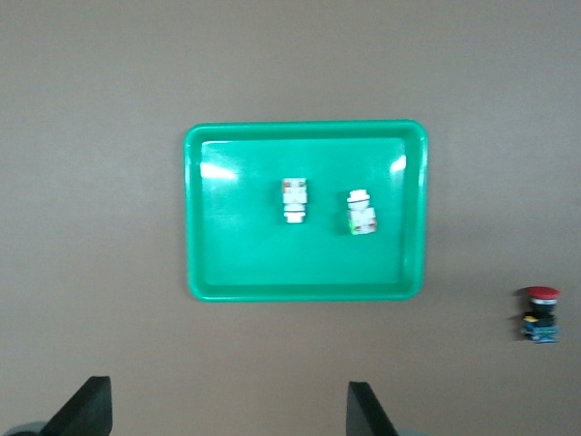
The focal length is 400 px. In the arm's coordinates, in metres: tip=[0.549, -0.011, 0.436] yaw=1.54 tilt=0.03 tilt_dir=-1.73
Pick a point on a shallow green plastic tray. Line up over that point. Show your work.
Shallow green plastic tray: pixel (248, 256)
Spot straight below the gripper: (257, 269)
Gap right in the picture ≈ -0.013 m
Gap up in the picture ≈ 0.021 m
Picture right, in the arm's axes = (cos(yaw), sin(yaw)) = (cos(1.54), sin(1.54)) = (0.031, 1.000)
Picture up, in the arm's axes = (-sin(yaw), cos(yaw)) = (-1.000, 0.031)
Move = gap right × picture right + gap up × picture up = -0.013 × (0.031, 1.000) + 0.021 × (-1.000, 0.031) = (-0.021, -0.012) m
Goal = tip + move = (0.549, -0.011) + (-0.021, -0.012) = (0.528, -0.023) m
Distance to move = √((-0.021)² + (-0.012)²) = 0.024 m
Lined up before moving (within 0.02 m)? 0.024 ≥ 0.02, so no
